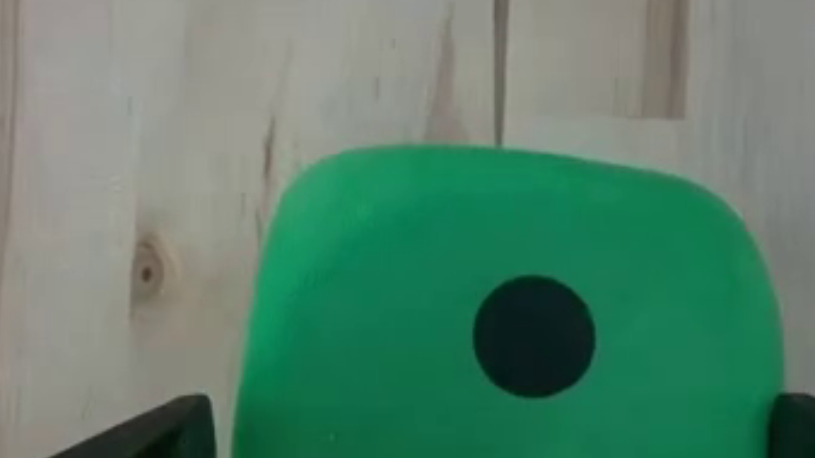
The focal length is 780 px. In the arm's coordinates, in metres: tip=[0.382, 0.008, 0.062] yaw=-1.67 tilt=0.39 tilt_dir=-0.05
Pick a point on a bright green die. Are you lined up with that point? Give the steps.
Bright green die: at (505, 447)
Going straight down, the gripper lands at: (496, 422)
Error right in the image: about 0.001 m
Error up in the image: about -0.003 m
Image right, in the arm's axes = (cos(yaw), sin(yaw)) = (cos(-1.67), sin(-1.67)) = (-0.099, -0.995)
Image up, in the arm's axes = (-sin(yaw), cos(yaw)) = (0.995, -0.099)
Move = error right * image right + error up * image up = 0.001 * (-0.099, -0.995) + (-0.003) * (0.995, -0.099) = (-0.003, -0.001) m
New position = tip + move = (0.382, 0.008) + (-0.003, -0.001) = (0.379, 0.007) m
Distance to move = sqrt((-0.003)^2 + (-0.001)^2) = 0.003 m
Lined up (within 0.02 m)? 0.003 < 0.02, so yes
